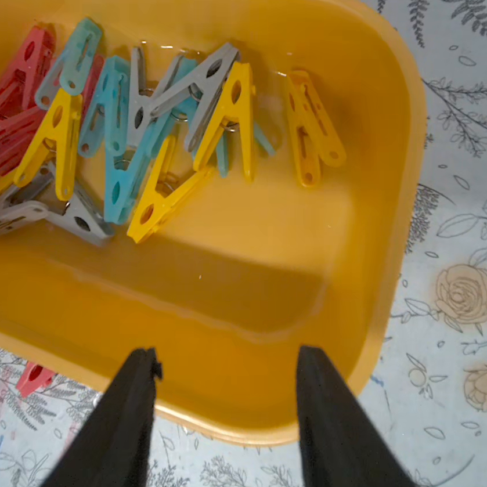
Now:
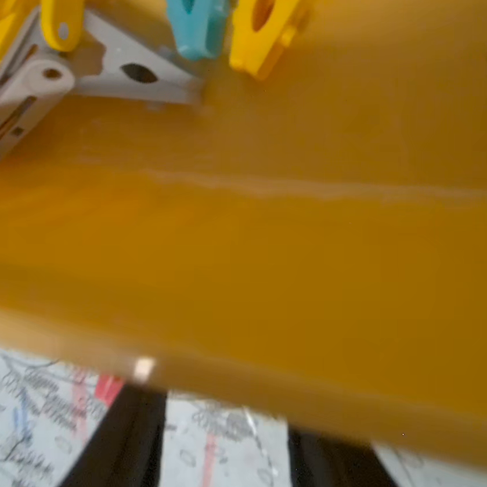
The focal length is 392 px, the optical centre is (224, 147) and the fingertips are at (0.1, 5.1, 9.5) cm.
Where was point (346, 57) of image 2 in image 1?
[179, 246]
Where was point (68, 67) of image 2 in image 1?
[46, 208]
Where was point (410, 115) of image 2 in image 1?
[200, 282]
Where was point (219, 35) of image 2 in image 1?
[125, 215]
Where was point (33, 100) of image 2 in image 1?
[23, 218]
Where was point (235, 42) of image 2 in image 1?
[131, 225]
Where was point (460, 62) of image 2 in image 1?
[225, 266]
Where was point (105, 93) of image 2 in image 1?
[61, 226]
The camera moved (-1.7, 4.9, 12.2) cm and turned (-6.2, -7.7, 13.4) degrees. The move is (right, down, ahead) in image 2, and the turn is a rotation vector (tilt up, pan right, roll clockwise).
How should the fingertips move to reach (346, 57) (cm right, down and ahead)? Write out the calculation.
In image 1: (179, 246)
Lens distortion: small, but non-square pixels can throw off triangulation
Depth ≈ 10.2 cm
Right of the camera = (x − centre x) × depth / focal length = (346 − 224) × 10.2 / 392 = 3.2 cm
Down from the camera = (y − centre y) × depth / focal length = (57 − 147) × 10.2 / 392 = -2.3 cm
From the fingertips = (right, down, depth) − fingertips = (3.2, -2.3, 10.2) − (0.1, 5.1, 9.5) = (3.1, -7.4, 0.7) cm
Between the fingers? no
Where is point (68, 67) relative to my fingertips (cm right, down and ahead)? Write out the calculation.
In image 1: (46, 208)
Lens distortion: small, but non-square pixels can throw off triangulation
Depth ≈ 10.8 cm
Right of the camera = (x − centre x) × depth / focal length = (68 − 224) × 10.8 / 392 = -4.3 cm
Down from the camera = (y − centre y) × depth / focal length = (67 − 147) × 10.8 / 392 = -2.2 cm
From the fingertips = (right, down, depth) − fingertips = (-4.3, -2.2, 10.8) − (0.1, 5.1, 9.5) = (-4.4, -7.3, 1.3) cm
Between the fingers? no
